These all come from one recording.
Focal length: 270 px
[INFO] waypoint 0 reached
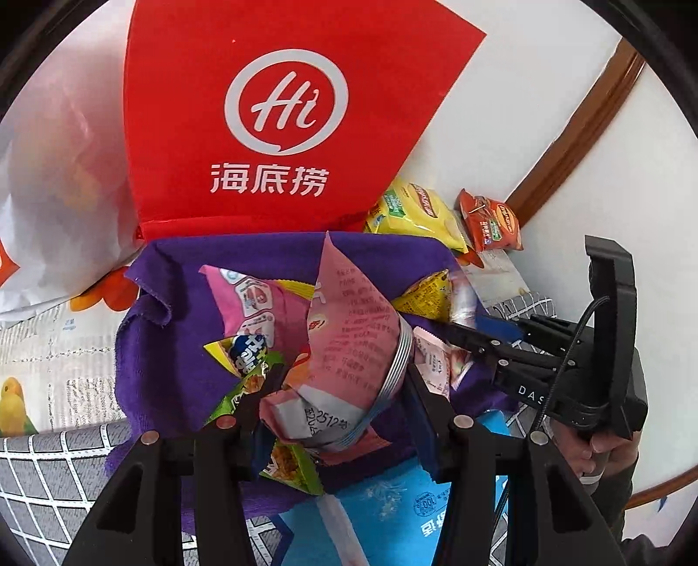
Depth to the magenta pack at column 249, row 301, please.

0.15 m

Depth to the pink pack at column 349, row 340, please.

0.10 m

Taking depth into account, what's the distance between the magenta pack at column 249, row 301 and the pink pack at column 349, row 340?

0.08 m

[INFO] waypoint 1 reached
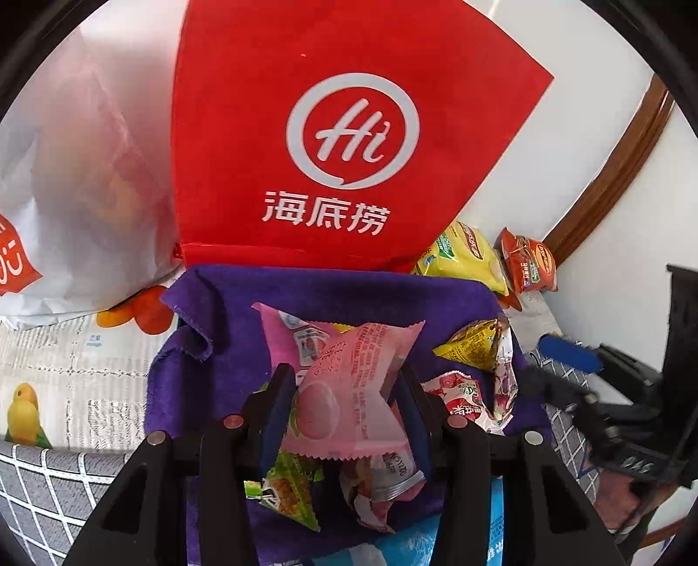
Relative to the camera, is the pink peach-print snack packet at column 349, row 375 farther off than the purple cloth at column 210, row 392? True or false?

false

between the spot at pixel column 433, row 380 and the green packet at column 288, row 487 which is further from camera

the spot at pixel column 433, row 380

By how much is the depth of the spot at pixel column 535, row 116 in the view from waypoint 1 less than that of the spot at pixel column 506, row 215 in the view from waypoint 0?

0.24 m

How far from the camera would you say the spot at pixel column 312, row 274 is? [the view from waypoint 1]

0.22 m

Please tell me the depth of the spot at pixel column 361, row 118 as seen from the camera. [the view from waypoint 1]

0.13 m

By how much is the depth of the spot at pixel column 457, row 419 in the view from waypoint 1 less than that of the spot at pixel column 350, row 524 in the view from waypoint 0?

0.03 m

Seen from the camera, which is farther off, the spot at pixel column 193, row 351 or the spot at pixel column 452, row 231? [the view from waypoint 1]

the spot at pixel column 452, row 231

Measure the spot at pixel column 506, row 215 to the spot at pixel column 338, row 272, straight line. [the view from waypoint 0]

0.52 m

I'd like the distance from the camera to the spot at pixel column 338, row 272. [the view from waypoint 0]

0.11 m

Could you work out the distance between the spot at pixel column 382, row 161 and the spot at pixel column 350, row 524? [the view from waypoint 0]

0.26 m

